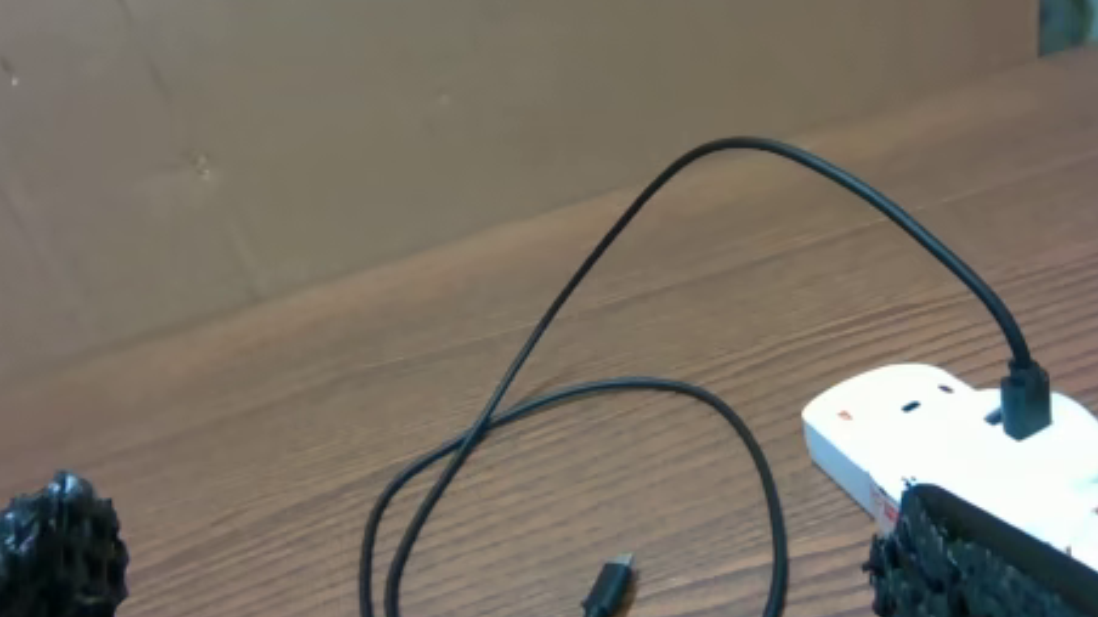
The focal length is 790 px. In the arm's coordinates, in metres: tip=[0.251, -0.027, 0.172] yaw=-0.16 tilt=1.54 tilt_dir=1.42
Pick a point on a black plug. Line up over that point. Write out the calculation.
Black plug: pixel (1026, 394)
Where the gripper would land: below the picture
Offset right in the picture ~ 0.130 m
Offset up in the picture ~ 0.123 m
Picture right, in the arm's axes = (cos(yaw), sin(yaw)) = (cos(-0.16), sin(-0.16)) = (0.987, -0.159)
Picture up, in the arm's axes = (-sin(yaw), cos(yaw)) = (0.159, 0.987)
Move = offset right * picture right + offset up * picture up = 0.130 * (0.987, -0.159) + 0.123 * (0.159, 0.987) = (0.148, 0.101) m
New position = tip + move = (0.251, -0.027) + (0.148, 0.101) = (0.399, 0.074) m
Length of the move = sqrt(0.148**2 + 0.101**2) = 0.179 m
Lined up to begin with (within 0.02 m)? 0.179 >= 0.02, so no
